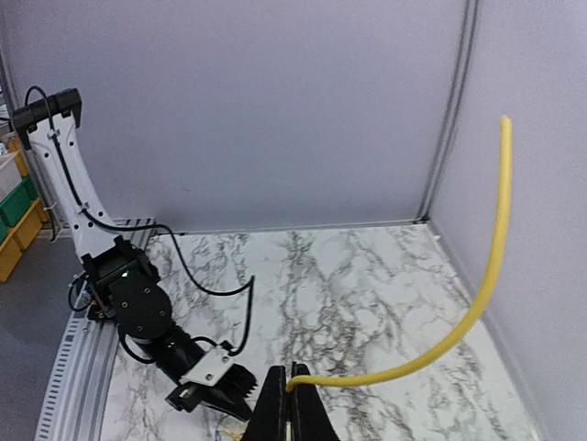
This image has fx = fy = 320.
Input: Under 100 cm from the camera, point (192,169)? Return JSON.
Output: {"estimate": true}
